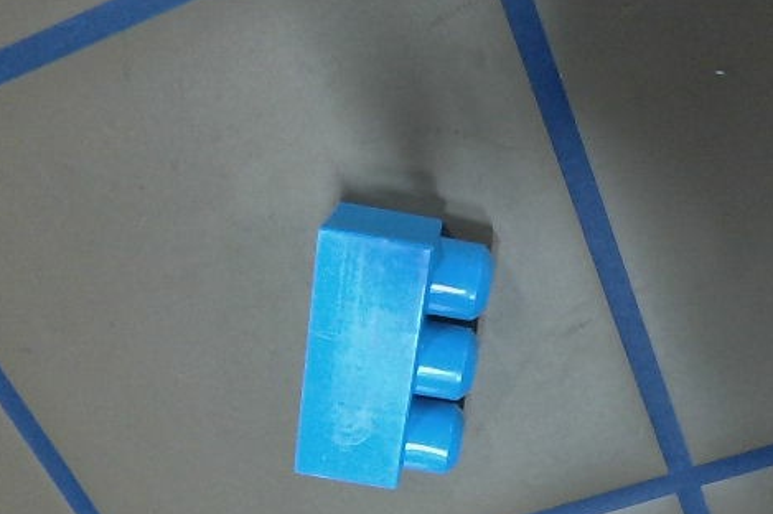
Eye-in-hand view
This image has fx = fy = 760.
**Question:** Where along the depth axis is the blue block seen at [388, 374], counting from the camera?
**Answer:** approximately 23.0 cm

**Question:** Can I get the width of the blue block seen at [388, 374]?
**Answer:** approximately 5.2 cm

